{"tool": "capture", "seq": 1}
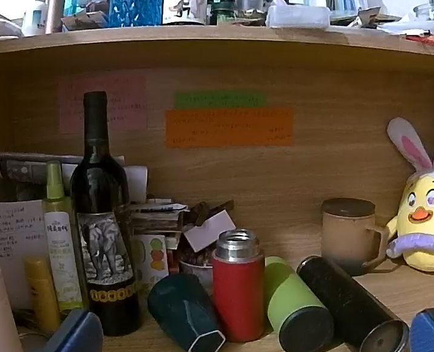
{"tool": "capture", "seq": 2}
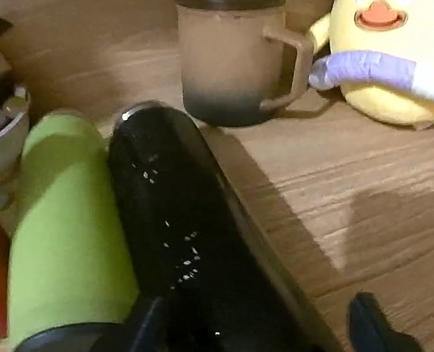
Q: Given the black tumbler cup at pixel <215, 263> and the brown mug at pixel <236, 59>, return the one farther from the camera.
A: the brown mug
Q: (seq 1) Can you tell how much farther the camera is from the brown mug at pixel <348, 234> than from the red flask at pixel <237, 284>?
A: about 15.9 cm
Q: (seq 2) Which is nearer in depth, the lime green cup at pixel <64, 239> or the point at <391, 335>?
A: the point at <391, 335>
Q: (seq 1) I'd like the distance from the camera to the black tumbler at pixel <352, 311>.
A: about 36.5 cm
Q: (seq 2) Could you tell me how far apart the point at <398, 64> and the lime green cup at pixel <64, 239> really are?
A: about 24.6 cm
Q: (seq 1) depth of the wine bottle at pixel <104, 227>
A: about 40.4 cm
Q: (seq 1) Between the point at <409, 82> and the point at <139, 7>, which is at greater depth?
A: the point at <409, 82>
